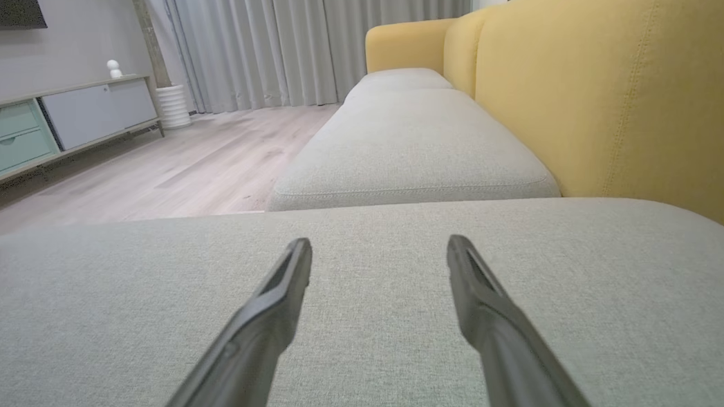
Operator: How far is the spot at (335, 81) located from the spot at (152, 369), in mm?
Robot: 3634mm
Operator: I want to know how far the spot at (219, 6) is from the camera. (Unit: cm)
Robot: 339.7cm
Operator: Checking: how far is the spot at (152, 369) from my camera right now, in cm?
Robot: 23.3cm
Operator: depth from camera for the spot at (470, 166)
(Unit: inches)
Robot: 24.6in
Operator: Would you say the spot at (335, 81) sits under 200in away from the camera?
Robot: yep
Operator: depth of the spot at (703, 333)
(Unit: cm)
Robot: 21.6cm
